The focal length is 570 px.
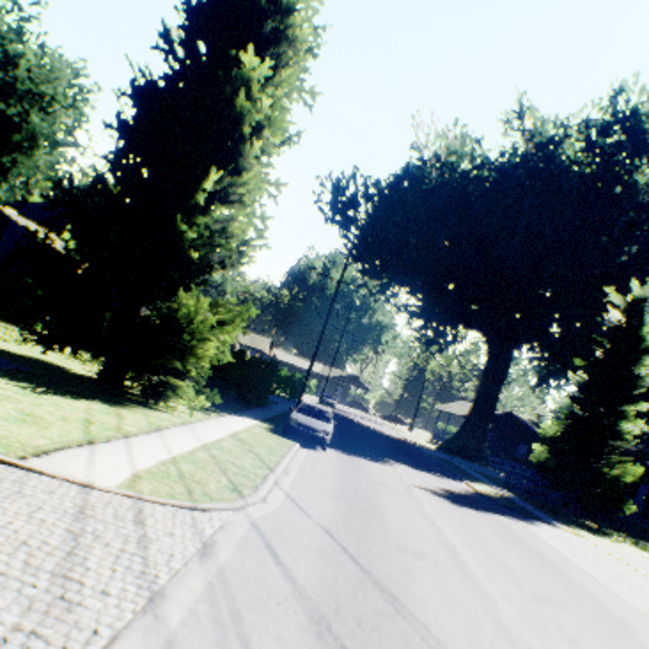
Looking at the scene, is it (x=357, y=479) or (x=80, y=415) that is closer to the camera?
(x=80, y=415)

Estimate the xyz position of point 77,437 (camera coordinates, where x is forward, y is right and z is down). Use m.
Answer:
(11.04, -4.88, 2.27)

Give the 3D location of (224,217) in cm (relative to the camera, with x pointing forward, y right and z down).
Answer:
(2129, -364, -377)

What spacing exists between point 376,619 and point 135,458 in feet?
19.0

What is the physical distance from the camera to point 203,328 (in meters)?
18.6

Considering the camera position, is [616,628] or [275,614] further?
[616,628]

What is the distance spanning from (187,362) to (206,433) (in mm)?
3611

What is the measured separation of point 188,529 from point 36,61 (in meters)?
29.4

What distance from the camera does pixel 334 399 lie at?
7089 cm

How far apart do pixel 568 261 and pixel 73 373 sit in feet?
132

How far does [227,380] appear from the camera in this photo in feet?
111

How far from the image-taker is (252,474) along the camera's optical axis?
1259 centimetres

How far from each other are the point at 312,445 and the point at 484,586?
45.5ft

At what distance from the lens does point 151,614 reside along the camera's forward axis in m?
4.95

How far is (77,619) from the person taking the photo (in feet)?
14.6

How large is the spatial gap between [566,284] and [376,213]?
61.1ft

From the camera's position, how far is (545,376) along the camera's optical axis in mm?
63802

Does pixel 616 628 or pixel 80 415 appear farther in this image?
pixel 80 415

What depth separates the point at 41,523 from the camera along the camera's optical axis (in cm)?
610

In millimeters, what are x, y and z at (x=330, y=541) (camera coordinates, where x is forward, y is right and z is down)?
(9427, 110, 3778)

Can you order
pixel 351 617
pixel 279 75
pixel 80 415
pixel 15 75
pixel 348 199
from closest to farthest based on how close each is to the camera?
pixel 351 617, pixel 80 415, pixel 279 75, pixel 15 75, pixel 348 199

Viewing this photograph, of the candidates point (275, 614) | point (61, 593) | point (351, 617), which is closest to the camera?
point (61, 593)

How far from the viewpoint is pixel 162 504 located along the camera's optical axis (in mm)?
8280
